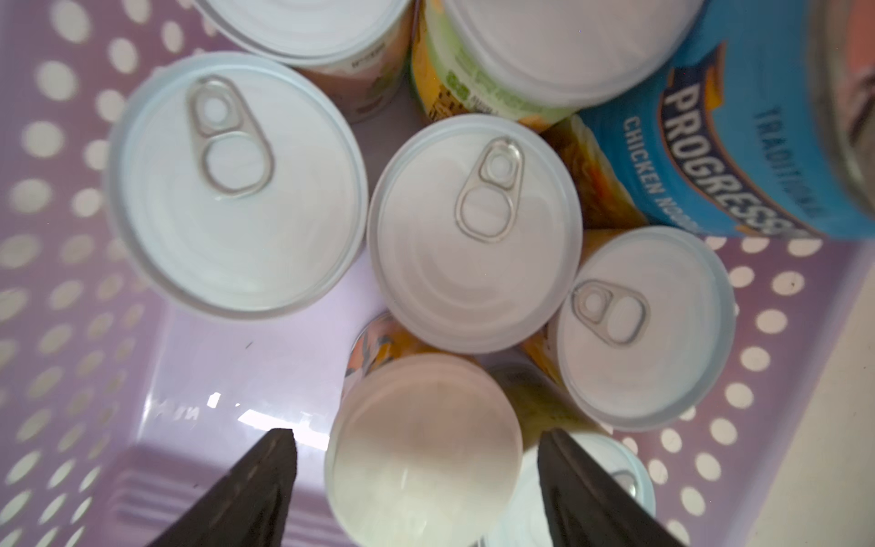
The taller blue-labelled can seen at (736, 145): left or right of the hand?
Right
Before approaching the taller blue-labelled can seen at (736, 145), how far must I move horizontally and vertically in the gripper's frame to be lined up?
7.5 centimeters right, 8.1 centimeters up
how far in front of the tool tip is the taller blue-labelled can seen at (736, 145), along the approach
1.7 centimeters
